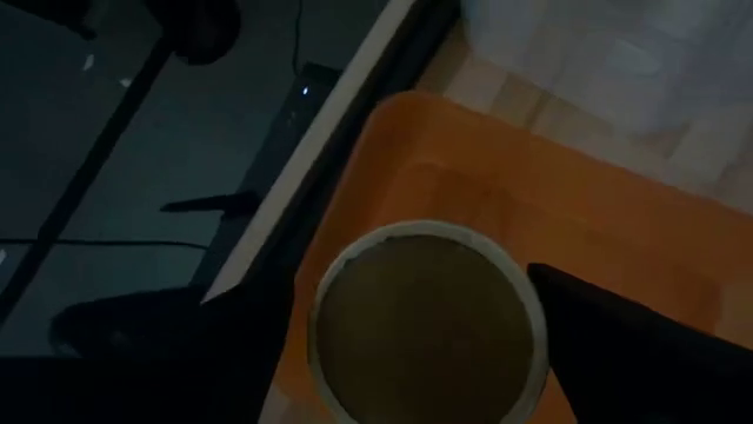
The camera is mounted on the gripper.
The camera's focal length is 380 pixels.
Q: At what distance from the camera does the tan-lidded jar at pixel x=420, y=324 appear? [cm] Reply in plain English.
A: The tan-lidded jar at pixel x=420, y=324 sits about 9cm away.
